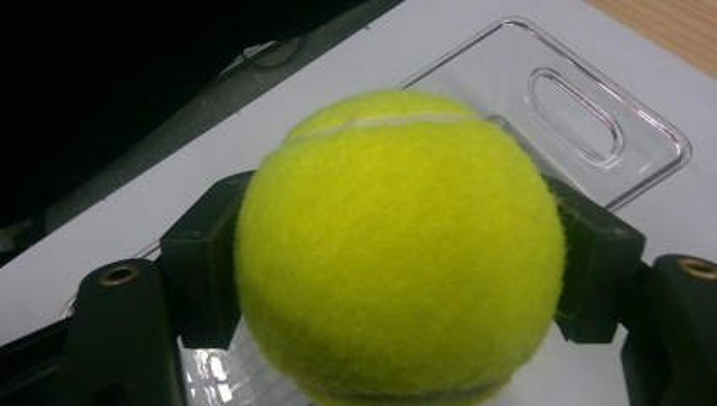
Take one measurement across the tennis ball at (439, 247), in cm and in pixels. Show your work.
Actual size ≈ 6.7 cm
Edge pixels: (235, 247), (563, 247)
Size in pixels = 563 − 235 = 328 px
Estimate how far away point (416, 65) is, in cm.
27.5
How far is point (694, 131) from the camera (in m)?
0.208
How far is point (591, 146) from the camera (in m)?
0.217
